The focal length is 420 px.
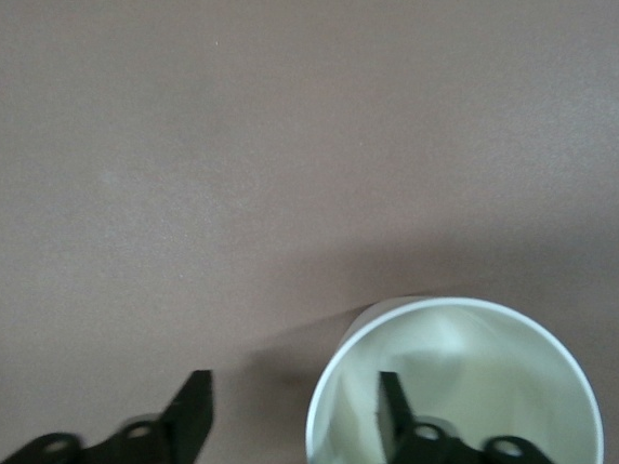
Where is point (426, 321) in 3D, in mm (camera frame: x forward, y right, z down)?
(188, 53, 41)

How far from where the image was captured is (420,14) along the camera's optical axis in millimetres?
196

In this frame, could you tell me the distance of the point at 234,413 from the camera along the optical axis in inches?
7.61

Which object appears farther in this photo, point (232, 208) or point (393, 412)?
point (232, 208)

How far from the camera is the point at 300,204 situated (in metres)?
0.195

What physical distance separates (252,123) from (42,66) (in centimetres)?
10.5

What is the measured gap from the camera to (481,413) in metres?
0.171

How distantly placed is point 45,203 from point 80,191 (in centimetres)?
1.8

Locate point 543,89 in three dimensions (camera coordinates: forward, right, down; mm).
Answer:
(191, 108, -66)

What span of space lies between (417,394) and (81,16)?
9.35 inches

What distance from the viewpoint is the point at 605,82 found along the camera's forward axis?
0.190 m

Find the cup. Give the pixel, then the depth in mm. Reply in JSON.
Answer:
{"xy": [459, 387], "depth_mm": 185}

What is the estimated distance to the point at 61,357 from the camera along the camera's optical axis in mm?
199

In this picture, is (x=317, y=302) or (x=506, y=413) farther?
(x=317, y=302)

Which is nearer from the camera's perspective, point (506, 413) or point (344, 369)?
point (506, 413)

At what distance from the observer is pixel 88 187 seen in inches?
7.93

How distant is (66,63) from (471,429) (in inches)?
9.81

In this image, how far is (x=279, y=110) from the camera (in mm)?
197
